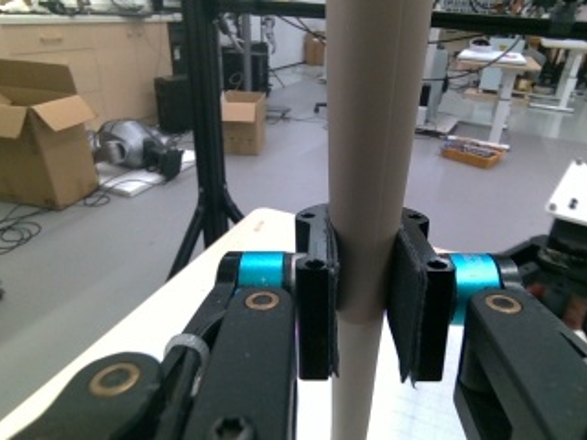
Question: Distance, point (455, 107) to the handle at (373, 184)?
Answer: 444 cm.

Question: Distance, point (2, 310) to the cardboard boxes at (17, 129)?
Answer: 81 cm.

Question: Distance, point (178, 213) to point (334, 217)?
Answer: 206 cm.

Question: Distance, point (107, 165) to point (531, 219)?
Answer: 247 cm.

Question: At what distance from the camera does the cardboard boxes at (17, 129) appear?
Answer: 178 cm.

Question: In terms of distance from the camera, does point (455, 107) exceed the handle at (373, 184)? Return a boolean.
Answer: True

